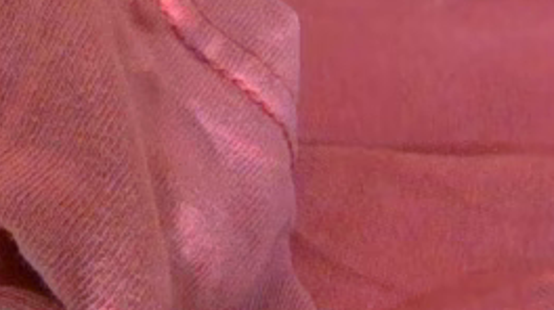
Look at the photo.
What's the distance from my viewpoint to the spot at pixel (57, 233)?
About 9.0 cm.
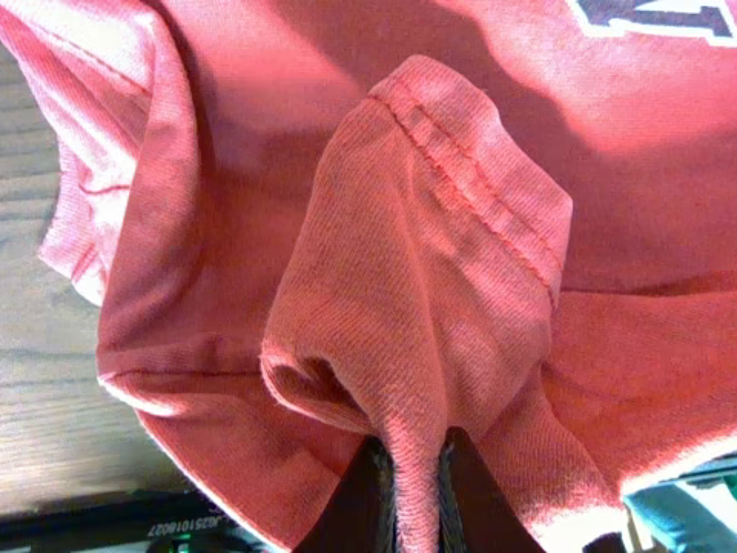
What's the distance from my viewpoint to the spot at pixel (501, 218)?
About 13.1 cm.
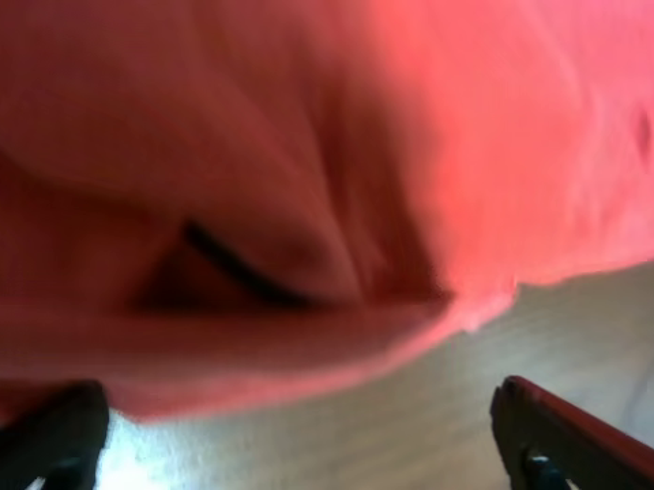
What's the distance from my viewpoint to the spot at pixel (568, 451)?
About 7.3 cm.
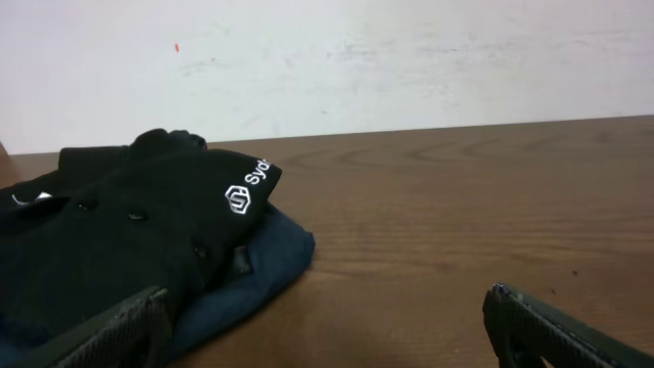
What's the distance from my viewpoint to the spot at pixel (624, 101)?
About 62.3 cm.
